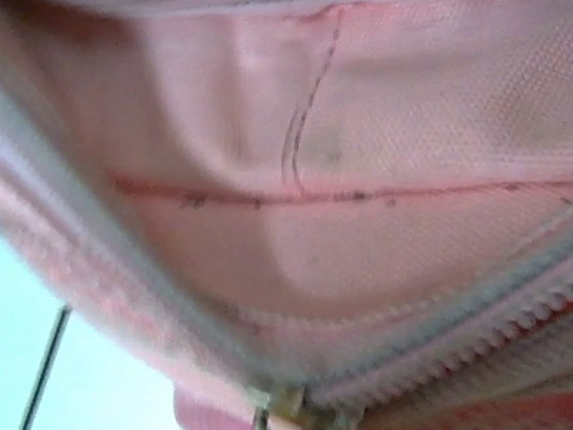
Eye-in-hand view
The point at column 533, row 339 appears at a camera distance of 10.2 centimetres.
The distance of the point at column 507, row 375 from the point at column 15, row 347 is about 18.0 centimetres.
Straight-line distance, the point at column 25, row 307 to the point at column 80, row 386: 3.8 centimetres.
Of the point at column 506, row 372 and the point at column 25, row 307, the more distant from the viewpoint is the point at column 25, row 307.
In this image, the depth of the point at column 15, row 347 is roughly 21.0 centimetres.
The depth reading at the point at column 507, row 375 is 10.2 centimetres.
